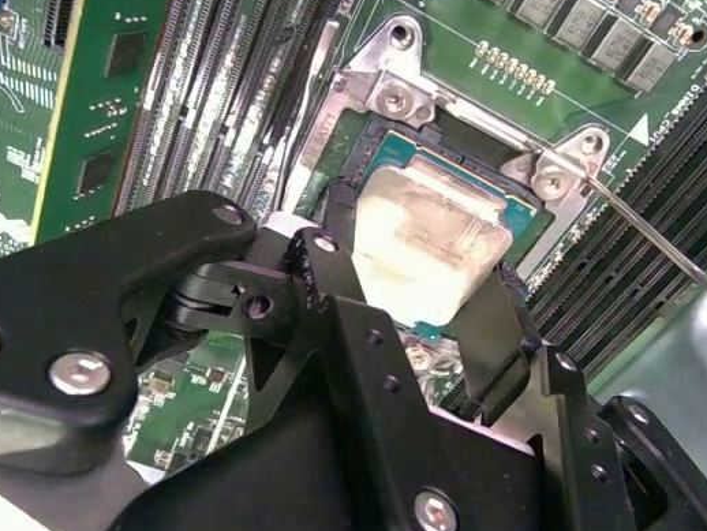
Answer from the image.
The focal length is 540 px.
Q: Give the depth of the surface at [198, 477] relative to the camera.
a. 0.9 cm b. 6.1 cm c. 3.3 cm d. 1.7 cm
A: b.
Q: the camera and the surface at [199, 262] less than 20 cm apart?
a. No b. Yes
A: b.
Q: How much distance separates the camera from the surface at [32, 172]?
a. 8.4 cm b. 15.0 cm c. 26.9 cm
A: b.
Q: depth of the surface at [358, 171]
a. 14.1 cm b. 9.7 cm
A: a.
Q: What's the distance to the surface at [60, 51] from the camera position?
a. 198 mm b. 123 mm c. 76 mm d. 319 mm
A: b.
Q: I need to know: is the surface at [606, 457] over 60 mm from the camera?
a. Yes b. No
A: a.
